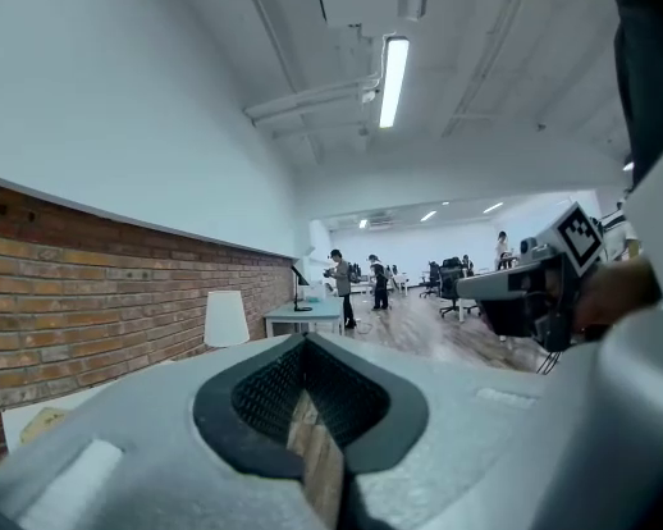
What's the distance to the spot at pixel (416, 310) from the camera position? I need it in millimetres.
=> The spot at pixel (416, 310) sits about 4514 mm away.
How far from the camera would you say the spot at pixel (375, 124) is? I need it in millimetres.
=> It's roughly 2102 mm from the lens.
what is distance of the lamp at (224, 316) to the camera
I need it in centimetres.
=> I'd say 57.5 cm.
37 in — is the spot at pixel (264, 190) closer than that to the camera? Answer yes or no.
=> No.
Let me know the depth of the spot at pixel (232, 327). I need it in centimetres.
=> It's about 58.1 cm away.
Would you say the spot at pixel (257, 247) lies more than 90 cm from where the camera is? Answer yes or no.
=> Yes.
